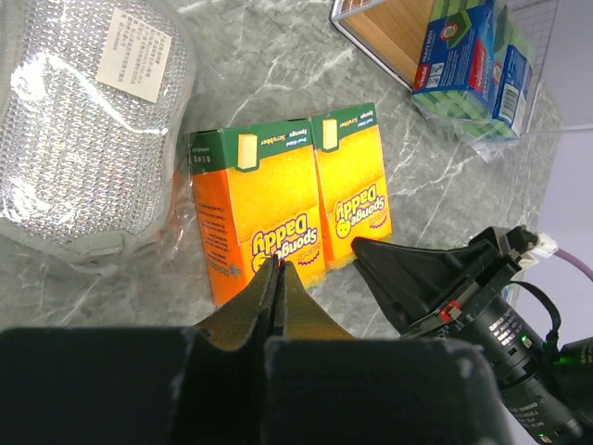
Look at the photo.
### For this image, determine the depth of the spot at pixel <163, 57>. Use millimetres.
~198 millimetres

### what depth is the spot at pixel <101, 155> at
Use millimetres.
~187 millimetres

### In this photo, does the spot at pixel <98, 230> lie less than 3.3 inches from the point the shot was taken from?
nope

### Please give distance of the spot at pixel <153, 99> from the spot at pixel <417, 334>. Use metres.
~0.252 metres

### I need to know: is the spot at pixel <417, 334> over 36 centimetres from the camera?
nope

